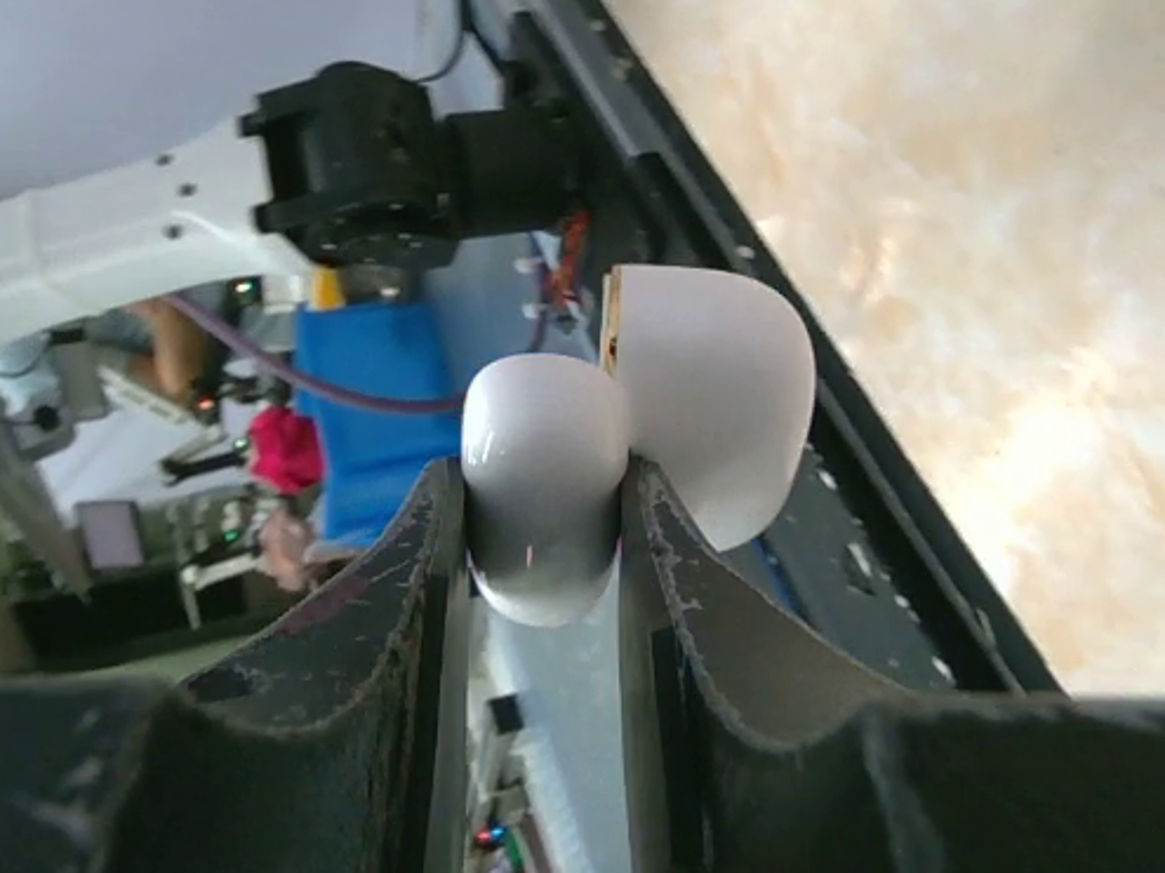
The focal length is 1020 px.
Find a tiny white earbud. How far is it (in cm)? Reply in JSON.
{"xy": [542, 403], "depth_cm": 12.7}
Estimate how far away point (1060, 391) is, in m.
0.251
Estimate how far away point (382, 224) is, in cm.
45.4
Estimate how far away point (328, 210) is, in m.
0.438
